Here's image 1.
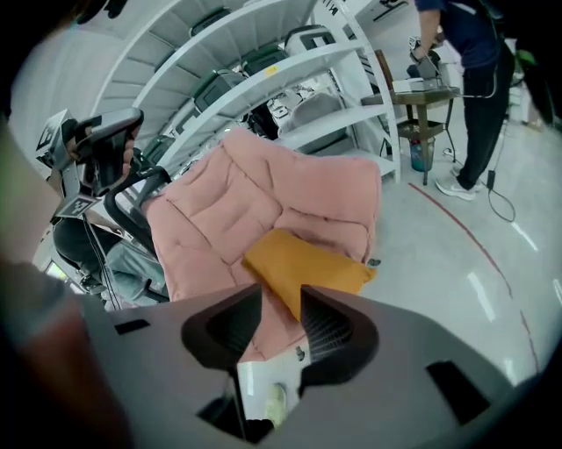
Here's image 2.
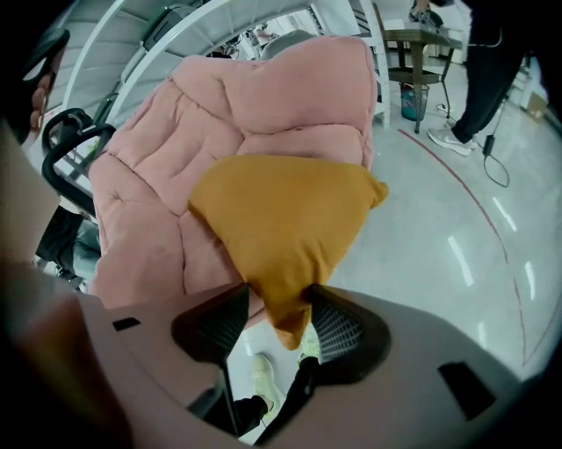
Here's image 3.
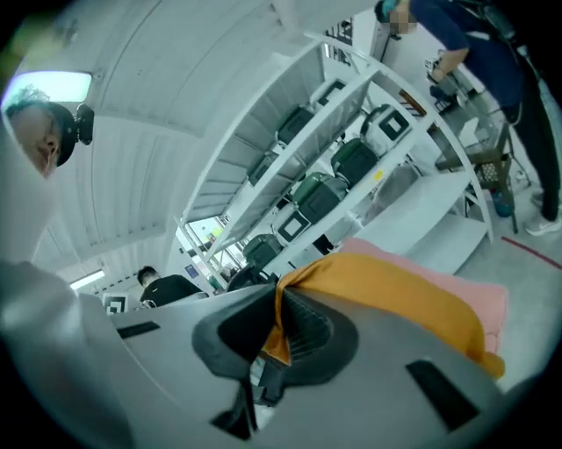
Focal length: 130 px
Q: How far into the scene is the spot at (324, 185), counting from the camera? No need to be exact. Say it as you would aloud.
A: Seventy-two centimetres.
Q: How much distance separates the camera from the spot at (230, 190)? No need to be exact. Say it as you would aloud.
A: One hundred thirty-three centimetres.
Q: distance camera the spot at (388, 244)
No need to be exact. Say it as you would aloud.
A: Sixty-nine centimetres.
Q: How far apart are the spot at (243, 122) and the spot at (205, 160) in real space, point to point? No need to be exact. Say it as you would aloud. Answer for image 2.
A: Seventeen centimetres.
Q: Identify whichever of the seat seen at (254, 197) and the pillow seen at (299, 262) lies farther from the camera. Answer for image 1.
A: The seat.
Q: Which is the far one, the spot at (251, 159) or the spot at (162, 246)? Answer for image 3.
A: The spot at (162, 246).
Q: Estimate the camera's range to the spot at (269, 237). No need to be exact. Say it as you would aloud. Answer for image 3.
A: One hundred eight centimetres.
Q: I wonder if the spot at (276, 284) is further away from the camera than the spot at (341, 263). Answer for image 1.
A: Yep.
